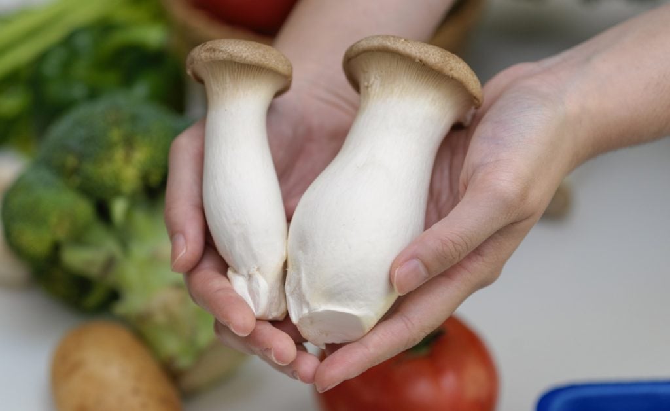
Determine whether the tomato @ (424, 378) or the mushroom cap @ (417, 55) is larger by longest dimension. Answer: the tomato
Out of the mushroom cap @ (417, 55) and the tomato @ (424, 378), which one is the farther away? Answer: the tomato
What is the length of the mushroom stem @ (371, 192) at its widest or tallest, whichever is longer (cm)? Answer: 12.3 centimetres
